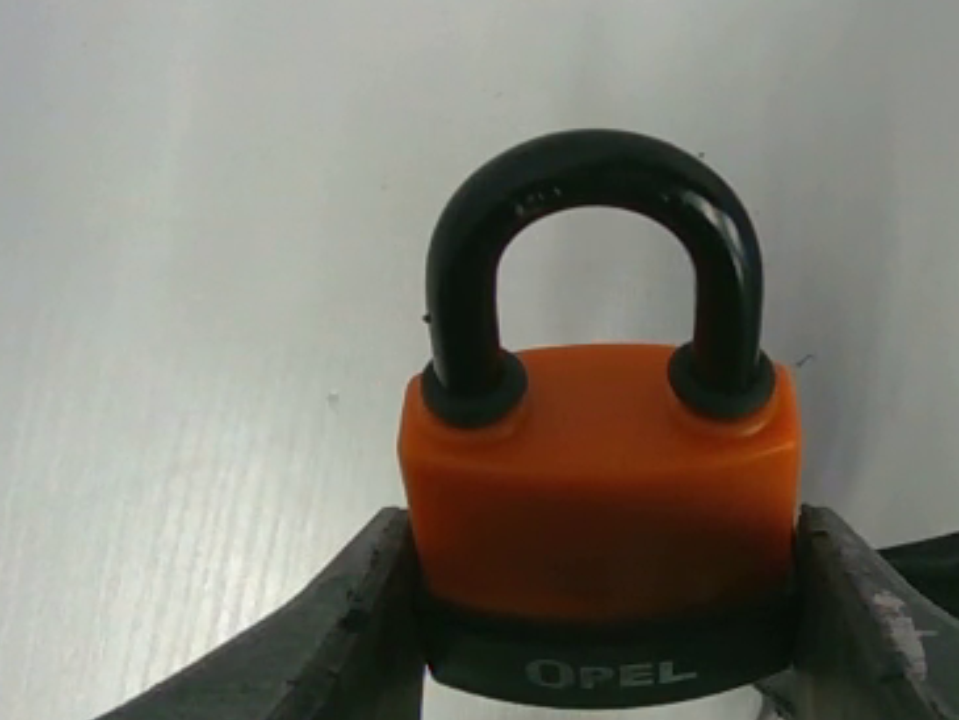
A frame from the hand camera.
* **width across the orange padlock:** 4.3 cm
* **3D distance between the orange padlock at (600, 458) and the black shackle at (576, 169):** 3.2 cm
